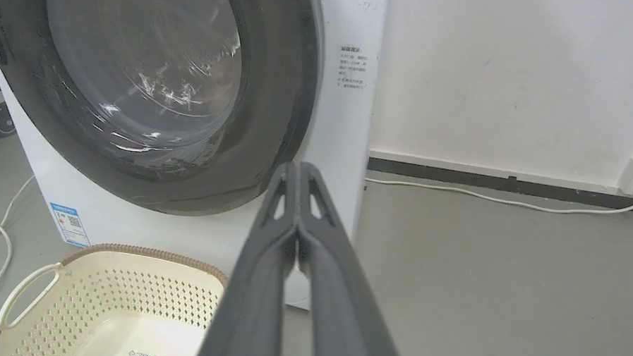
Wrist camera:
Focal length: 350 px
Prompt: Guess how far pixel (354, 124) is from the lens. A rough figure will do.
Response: 41 cm.

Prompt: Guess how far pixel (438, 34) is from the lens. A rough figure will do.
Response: 83 cm.

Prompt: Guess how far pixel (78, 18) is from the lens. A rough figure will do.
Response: 45 cm.

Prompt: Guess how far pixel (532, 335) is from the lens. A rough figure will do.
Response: 66 cm.

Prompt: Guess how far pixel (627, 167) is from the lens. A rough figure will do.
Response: 91 cm.

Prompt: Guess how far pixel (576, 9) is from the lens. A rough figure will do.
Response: 74 cm.

